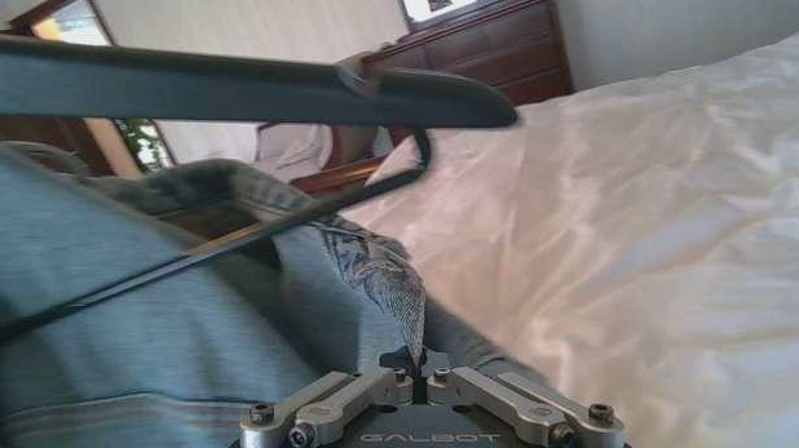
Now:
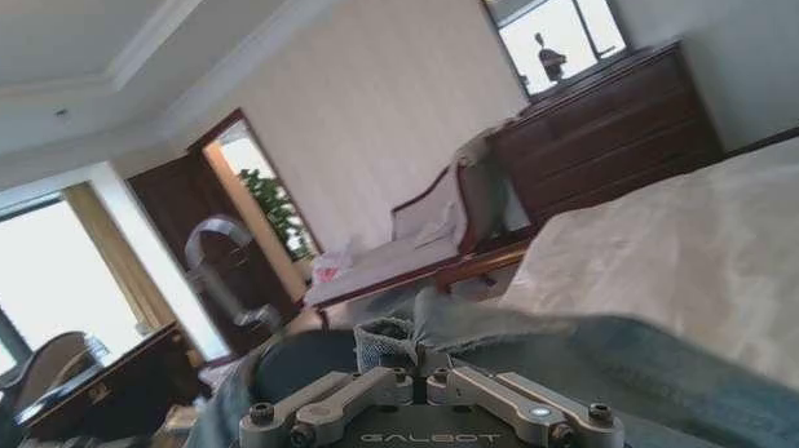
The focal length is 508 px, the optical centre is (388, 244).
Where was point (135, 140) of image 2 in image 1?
out of view
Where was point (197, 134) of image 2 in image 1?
[24, 6]
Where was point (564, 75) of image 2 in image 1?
[446, 8]
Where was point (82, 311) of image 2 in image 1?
out of view
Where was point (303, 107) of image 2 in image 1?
out of view
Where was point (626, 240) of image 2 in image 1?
[477, 151]
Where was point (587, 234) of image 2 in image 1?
[443, 146]
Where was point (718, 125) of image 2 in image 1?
[575, 82]
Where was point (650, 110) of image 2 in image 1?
[520, 54]
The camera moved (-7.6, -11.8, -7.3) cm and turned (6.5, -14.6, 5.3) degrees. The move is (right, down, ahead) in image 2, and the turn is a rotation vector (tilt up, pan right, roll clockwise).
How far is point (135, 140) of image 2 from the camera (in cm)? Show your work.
Same point in image 1: out of view, so can't triangulate
Estimated depth ~ 482.7 cm
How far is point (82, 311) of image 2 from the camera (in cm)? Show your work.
Same point in image 1: out of view, so can't triangulate
Estimated depth ~ 477.1 cm
